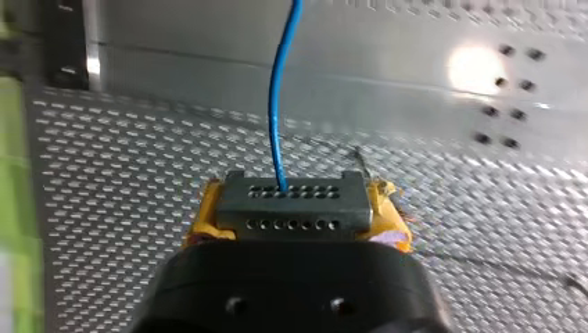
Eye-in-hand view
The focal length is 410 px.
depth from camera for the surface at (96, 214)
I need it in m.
0.496 meters.
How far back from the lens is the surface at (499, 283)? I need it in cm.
50.5 centimeters.
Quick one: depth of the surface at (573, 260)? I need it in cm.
49.1 centimeters.
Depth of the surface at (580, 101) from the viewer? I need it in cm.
43.0 centimeters.
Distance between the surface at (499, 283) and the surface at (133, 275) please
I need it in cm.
45.1 centimeters.
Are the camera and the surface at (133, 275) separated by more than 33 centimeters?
Yep.
